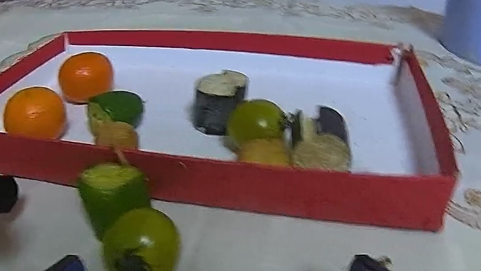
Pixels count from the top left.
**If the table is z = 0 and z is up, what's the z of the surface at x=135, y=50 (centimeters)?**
about 1.8 centimeters

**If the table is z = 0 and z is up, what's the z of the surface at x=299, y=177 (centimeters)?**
about 2.8 centimeters

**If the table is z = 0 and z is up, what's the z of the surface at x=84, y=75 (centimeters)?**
about 2.7 centimeters

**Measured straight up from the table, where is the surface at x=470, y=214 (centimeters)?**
about 0.0 centimeters

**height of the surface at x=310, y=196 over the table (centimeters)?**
about 1.8 centimeters

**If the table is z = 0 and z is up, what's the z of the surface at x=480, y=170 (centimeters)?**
about 0.0 centimeters

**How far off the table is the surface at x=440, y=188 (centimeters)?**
about 2.9 centimeters

